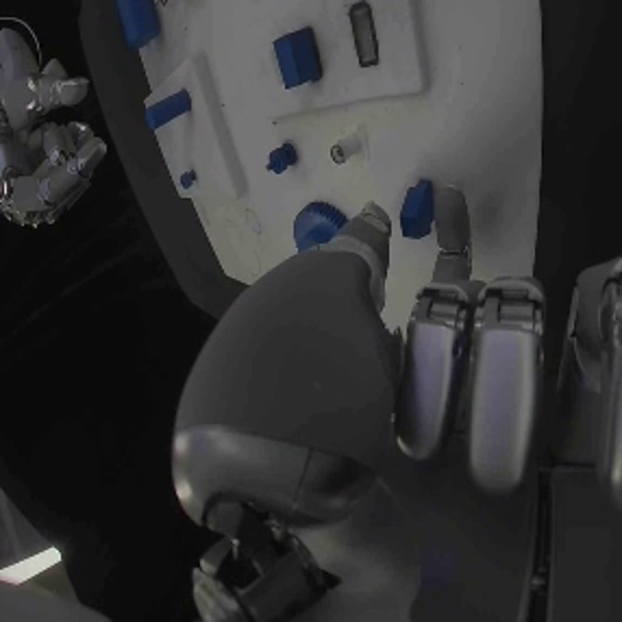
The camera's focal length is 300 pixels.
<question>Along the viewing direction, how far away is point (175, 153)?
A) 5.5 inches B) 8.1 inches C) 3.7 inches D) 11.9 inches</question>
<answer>D</answer>
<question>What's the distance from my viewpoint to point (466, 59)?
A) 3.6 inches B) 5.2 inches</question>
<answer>A</answer>
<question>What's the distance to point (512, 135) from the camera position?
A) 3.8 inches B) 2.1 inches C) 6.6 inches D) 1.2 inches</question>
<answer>A</answer>
